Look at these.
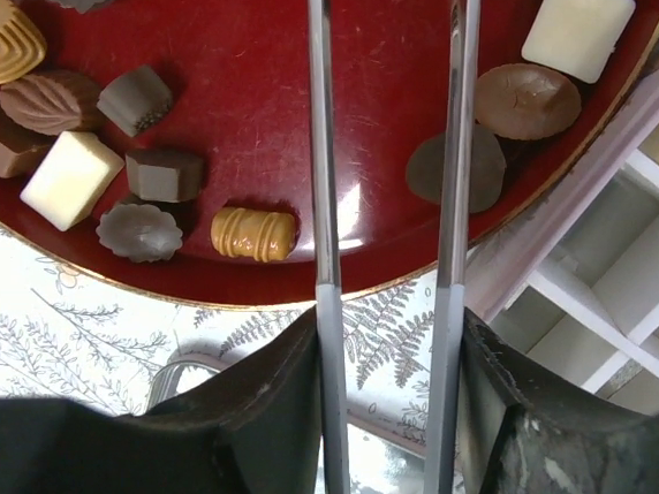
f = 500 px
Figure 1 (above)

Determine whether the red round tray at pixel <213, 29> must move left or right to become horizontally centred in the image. right
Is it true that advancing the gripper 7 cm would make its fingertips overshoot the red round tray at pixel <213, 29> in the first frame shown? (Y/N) N
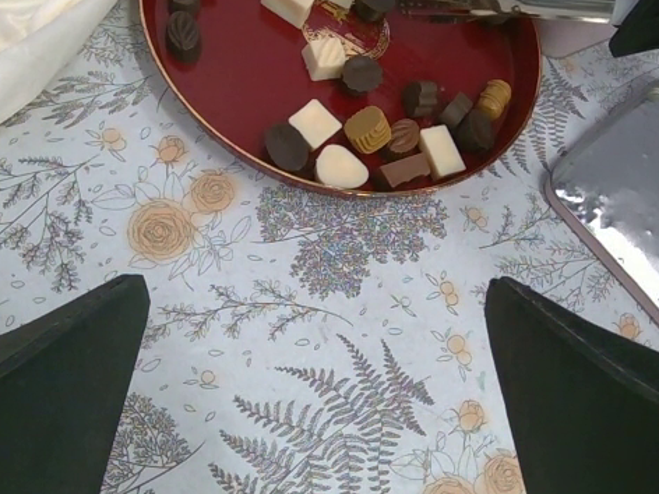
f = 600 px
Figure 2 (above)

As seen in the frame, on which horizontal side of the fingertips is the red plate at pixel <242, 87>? left
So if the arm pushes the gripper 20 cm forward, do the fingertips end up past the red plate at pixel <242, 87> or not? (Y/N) N
